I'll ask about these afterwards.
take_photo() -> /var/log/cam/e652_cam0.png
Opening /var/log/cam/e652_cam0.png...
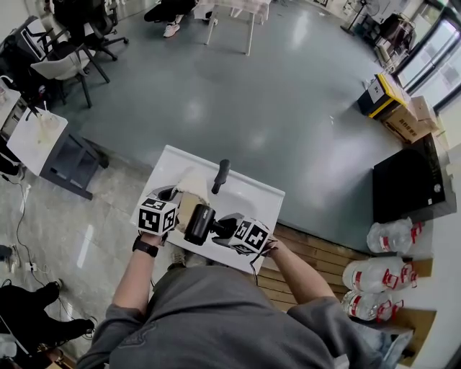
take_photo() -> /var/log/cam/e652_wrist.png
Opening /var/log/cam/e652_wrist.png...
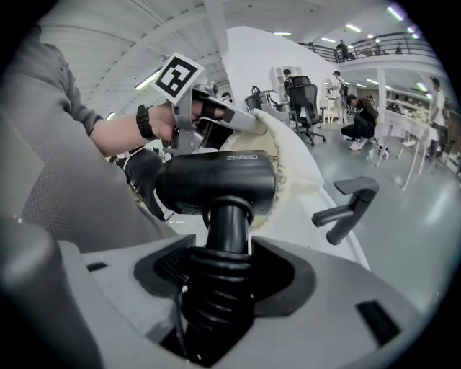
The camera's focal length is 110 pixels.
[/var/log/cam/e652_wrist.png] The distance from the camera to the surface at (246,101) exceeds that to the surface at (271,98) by 1.1 ft.
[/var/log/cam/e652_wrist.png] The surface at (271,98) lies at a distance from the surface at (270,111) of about 4.0 ft.
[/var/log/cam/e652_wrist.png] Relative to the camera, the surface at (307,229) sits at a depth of 0.8 ft.
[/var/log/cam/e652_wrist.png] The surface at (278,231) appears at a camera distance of 0.9 ft.
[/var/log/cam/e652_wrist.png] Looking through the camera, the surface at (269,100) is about 6.3 ft away.
